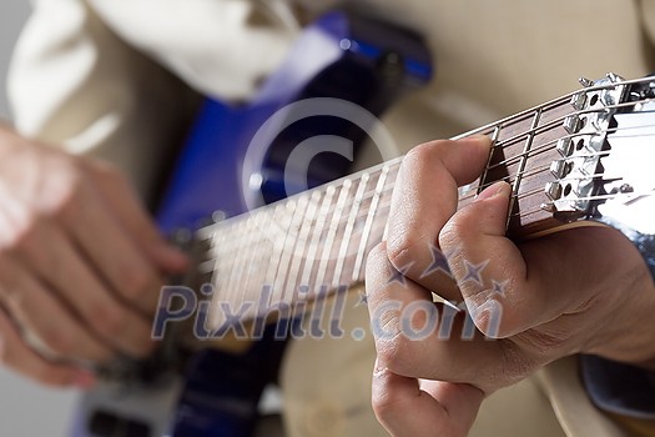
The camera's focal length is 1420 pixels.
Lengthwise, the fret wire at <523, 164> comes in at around 0.04 meters.
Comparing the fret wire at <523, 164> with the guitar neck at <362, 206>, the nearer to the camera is the fret wire.
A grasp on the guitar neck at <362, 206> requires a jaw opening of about 0.04 meters.
